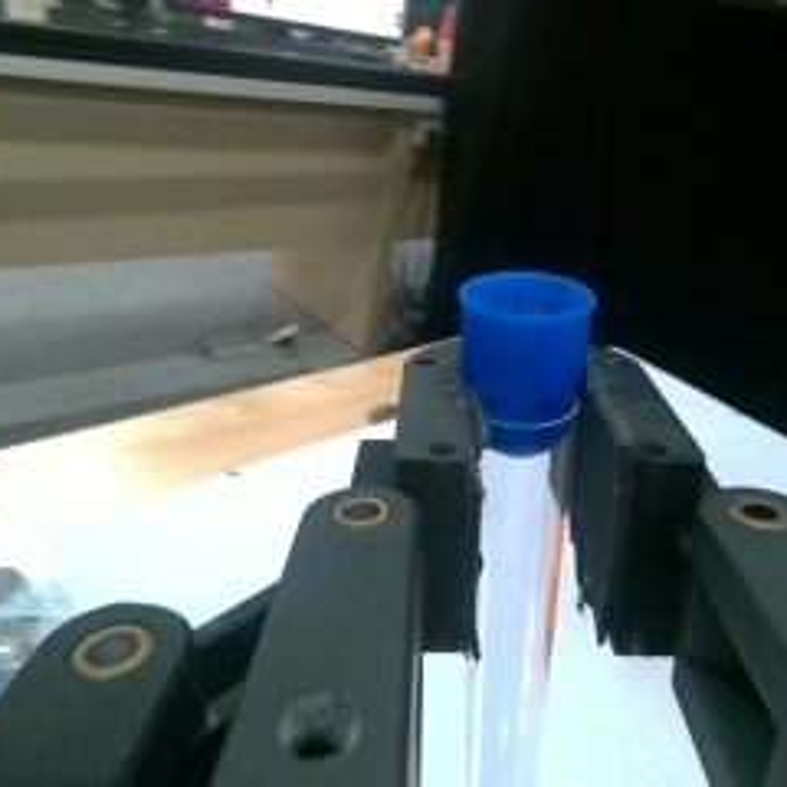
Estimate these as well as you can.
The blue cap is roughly 17 mm across.
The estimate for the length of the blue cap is 26 mm.
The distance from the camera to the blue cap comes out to 96 mm.
